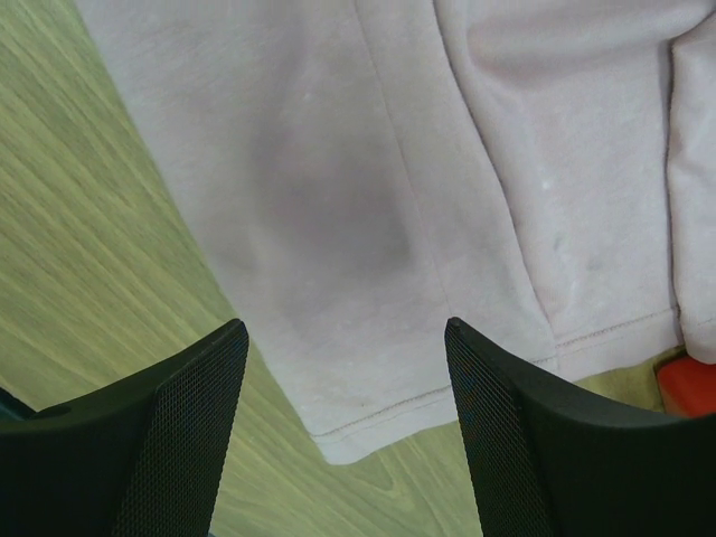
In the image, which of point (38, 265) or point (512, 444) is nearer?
point (512, 444)

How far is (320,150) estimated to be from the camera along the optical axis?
6.11 inches

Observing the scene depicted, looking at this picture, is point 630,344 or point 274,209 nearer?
point 274,209

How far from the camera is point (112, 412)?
0.075 meters

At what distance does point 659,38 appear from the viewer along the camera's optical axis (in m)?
0.144

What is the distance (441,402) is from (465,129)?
0.456 ft

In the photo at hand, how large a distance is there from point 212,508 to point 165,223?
0.101 metres

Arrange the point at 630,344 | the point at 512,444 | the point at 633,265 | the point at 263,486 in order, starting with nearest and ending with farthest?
the point at 512,444 → the point at 633,265 → the point at 630,344 → the point at 263,486

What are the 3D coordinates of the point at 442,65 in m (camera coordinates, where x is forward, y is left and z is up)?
(0.144, -0.027, 0.068)

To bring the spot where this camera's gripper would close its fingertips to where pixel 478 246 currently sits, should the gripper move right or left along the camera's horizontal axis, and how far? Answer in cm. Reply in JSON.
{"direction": "right", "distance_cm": 5.4}

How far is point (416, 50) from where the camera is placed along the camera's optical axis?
141mm

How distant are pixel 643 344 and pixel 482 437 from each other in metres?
0.154

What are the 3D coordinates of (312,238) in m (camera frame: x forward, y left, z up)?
(0.173, 0.019, 0.013)

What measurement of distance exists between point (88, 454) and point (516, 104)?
0.507 feet

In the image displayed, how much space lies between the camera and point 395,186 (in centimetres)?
16.5

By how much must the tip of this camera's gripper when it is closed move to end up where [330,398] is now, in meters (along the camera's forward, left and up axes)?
(0.071, 0.009, -0.045)

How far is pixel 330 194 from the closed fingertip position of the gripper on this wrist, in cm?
5.1

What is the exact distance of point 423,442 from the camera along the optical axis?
0.244 meters

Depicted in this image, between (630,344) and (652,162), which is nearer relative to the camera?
(652,162)

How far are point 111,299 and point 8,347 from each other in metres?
0.055

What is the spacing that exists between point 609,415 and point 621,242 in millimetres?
142

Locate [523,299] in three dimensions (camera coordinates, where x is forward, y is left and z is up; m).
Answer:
(0.197, -0.073, -0.013)

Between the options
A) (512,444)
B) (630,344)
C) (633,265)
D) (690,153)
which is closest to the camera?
(512,444)

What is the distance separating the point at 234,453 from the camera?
0.776ft

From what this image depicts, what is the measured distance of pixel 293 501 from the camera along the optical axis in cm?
26.4

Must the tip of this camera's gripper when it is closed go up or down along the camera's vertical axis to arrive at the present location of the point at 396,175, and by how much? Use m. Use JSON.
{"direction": "up", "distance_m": 0.055}

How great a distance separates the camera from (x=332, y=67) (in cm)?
14.2
